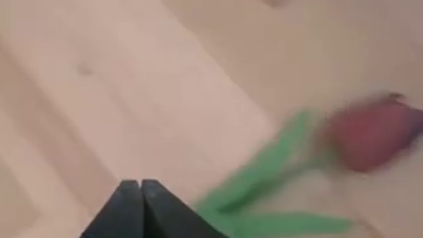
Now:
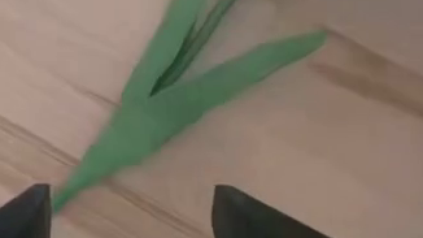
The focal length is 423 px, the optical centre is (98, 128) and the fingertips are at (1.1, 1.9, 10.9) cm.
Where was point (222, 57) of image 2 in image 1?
[277, 208]
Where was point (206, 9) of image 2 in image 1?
[279, 171]
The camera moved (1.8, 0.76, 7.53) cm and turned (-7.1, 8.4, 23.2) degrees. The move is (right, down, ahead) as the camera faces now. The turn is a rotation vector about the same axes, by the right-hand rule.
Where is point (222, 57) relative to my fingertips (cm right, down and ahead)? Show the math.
Match in image 1: (277, 208)
Lens distortion: small
With the camera's turn undone = (277, 208) rotated by (7.1, -8.4, -23.2) degrees = (214, 93)
Disparity in y = 93 - 57 = 36 px
Pixels from centre = 93 - 128 = -35 px
Depth = (focal length * move down - pixels from centre * move ahead) / disparity = (423 * 0.76 - (-35) * 7.53) / 36 = (321.48 - (-263.55)) / 36 = 585.03 / 36 = 16.3 cm
Right of the camera = (x - centre x) * depth / focal length = (222 - 98) * 16.3 / 423 = 4.8 cm
Down from the camera = (y - centre y) * depth / focal length = (57 - 128) * 16.3 / 423 = -2.7 cm
From the fingertips = (right, down, depth) - fingertips = (4.8, -2.7, 16.3) - (1.1, 1.9, 10.9) = (3.7, -4.6, 5.4) cm
Is that point where the fingertips would close? no
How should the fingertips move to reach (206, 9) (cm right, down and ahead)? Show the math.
Match in image 1: (279, 171)
Lens distortion: small
With the camera's turn undone = (279, 171) rotated by (7.1, -8.4, -23.2) degrees = (204, 60)
Disparity in y = 60 - 9 = 51 px
Pixels from centre = 60 - 128 = -68 px
Depth = (focal length * move down - pixels from centre * move ahead) / disparity = (423 * 0.76 - (-68) * 7.53) / 51 = (321.48 - (-512.04)) / 51 = 833.52 / 51 = 16.3 cm
Right of the camera = (x - centre x) * depth / focal length = (206 - 98) * 16.3 / 423 = 4.2 cm
Down from the camera = (y - centre y) * depth / focal length = (9 - 128) * 16.3 / 423 = -4.6 cm
From the fingertips = (right, down, depth) - fingertips = (4.2, -4.6, 16.3) - (1.1, 1.9, 10.9) = (3.1, -6.5, 5.4) cm
Is that point where the fingertips would close? no
